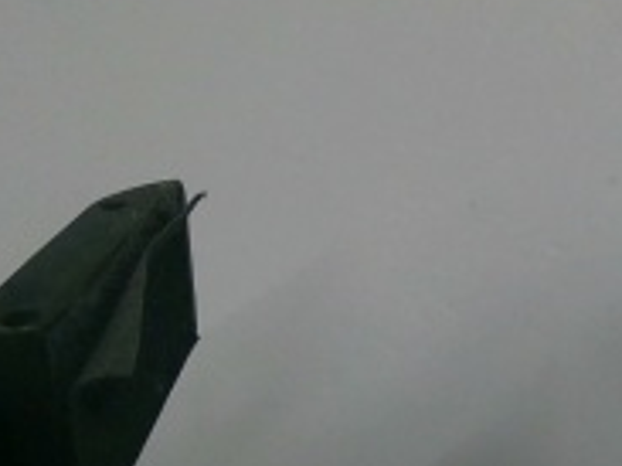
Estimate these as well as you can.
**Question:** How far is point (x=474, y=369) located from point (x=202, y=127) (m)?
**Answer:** Best guess: 0.099 m.

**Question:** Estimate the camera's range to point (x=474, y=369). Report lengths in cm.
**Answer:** Depth: 14.7 cm.

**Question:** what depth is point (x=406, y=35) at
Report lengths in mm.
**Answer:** Somewhere near 209 mm.

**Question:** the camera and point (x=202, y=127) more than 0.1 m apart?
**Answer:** Yes.

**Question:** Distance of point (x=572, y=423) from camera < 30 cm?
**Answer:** Yes.

